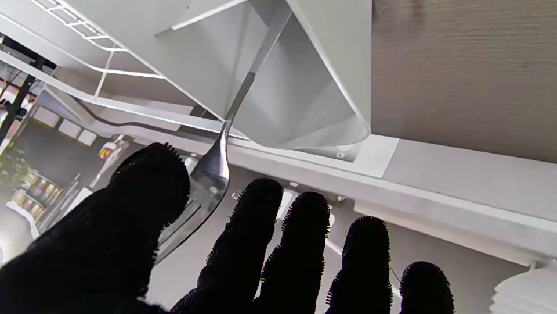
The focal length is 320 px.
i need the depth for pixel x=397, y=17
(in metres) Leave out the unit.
0.207

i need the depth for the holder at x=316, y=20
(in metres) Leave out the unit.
0.080

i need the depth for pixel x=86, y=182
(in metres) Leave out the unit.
0.668

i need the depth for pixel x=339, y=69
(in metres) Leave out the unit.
0.092

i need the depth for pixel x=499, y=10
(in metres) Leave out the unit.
0.175

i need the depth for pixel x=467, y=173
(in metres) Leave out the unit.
0.331

